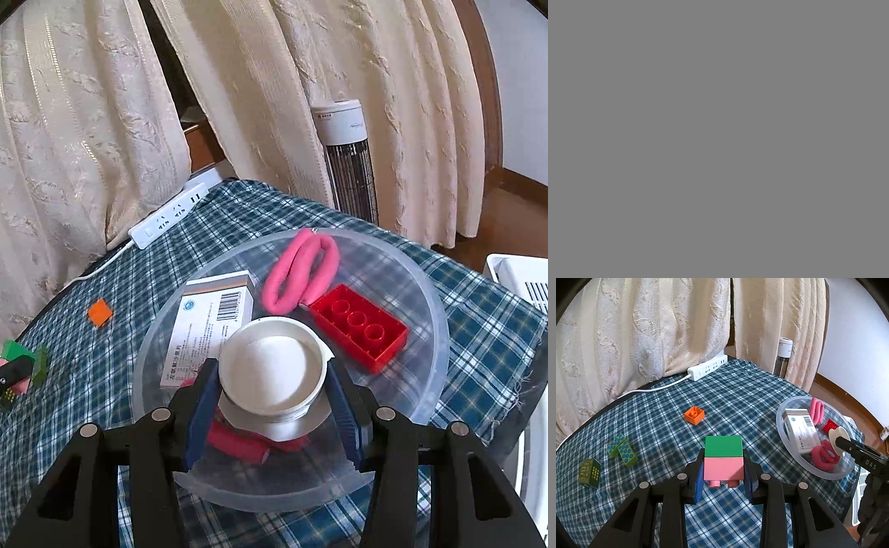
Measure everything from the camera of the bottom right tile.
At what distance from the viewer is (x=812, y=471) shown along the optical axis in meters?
0.15

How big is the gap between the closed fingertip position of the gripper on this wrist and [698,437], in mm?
129

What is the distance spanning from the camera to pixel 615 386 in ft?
1.06

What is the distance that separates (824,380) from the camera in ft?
5.93

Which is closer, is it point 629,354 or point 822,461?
point 822,461

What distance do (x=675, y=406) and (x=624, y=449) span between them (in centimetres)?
17.2

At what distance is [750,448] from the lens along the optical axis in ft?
0.75

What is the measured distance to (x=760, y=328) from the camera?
1.479 ft

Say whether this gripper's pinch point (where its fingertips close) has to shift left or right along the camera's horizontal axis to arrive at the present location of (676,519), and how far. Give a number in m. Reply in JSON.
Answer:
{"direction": "left", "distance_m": 0.022}

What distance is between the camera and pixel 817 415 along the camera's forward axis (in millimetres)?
247

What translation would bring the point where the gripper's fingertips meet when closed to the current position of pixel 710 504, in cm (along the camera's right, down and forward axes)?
(-1.8, 9.4, 2.9)

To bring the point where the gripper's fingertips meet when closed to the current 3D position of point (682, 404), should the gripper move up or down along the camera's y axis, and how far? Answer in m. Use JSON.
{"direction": "up", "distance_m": 0.073}

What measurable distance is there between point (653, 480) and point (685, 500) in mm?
162

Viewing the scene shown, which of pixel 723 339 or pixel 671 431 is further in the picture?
pixel 723 339

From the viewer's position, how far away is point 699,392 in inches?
14.25

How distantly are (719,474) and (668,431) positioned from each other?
204mm

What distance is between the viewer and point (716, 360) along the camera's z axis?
0.44 meters

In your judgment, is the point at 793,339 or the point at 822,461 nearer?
the point at 822,461

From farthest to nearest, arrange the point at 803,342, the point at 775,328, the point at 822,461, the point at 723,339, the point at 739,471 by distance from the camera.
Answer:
1. the point at 803,342
2. the point at 775,328
3. the point at 723,339
4. the point at 822,461
5. the point at 739,471

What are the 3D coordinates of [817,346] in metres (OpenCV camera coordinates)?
(0.975, -0.742, 0.893)

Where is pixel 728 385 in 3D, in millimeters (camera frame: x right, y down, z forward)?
(16, -100, 381)

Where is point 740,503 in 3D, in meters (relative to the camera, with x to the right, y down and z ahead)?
(0.026, 0.126, 0.160)

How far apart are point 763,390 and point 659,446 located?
30.9 cm

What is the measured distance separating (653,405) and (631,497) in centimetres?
32.7

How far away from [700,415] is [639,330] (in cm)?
29.0

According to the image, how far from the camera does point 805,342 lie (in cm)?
82.3

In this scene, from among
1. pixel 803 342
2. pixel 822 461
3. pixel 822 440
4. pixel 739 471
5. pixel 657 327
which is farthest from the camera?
pixel 803 342
